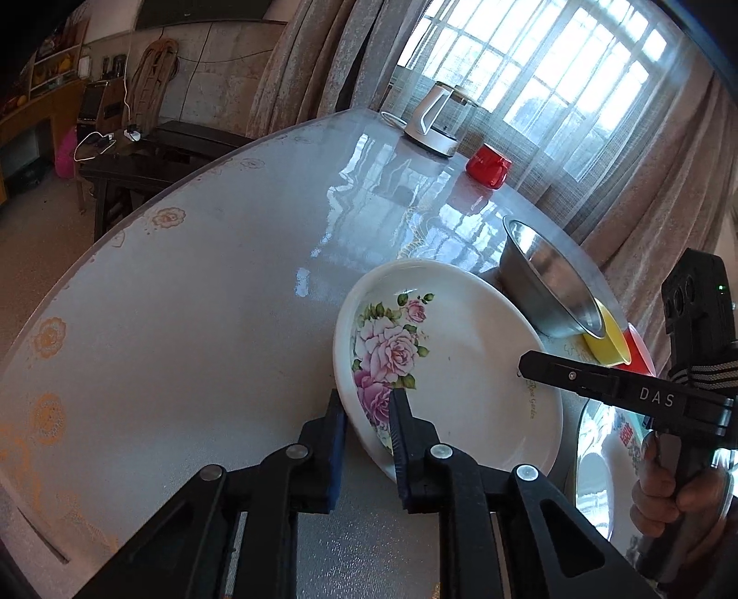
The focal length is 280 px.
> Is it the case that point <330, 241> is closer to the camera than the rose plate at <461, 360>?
no
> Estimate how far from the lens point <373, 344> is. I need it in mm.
Depth: 152 mm.
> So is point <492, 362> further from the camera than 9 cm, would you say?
yes
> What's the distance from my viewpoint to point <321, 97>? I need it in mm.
758 mm, roughly.
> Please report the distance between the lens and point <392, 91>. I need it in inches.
Maybe 30.6 in.
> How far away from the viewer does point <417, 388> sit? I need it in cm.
Estimated at 15.3 cm.
